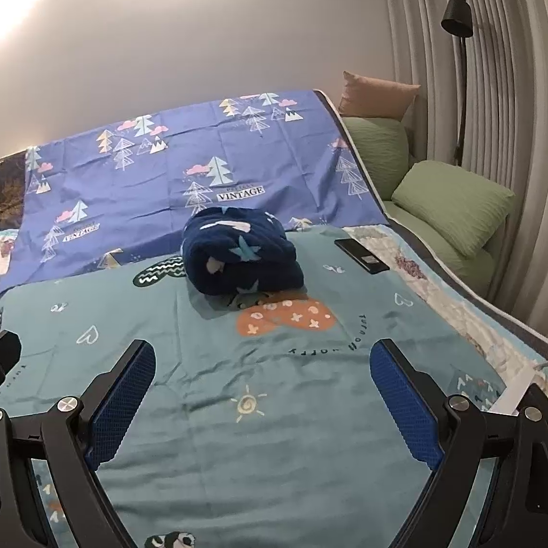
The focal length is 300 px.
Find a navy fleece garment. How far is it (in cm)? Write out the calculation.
Pixel: (249, 248)
Edge pixels: (182, 253), (294, 246)
Span in pixels = sqrt((294 - 182)^2 + (253 - 246)^2) = 112 px
True span ≈ 18.6 cm
Depth = focal length * true span / span in pixels = 300 * 18.6 / 112 = 49.8 cm
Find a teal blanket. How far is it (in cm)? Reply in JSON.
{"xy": [262, 436], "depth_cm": 26.6}
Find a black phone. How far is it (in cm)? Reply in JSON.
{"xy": [369, 261], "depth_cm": 67.1}
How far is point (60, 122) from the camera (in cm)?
108.6
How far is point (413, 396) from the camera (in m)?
0.073
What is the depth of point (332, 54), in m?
1.207
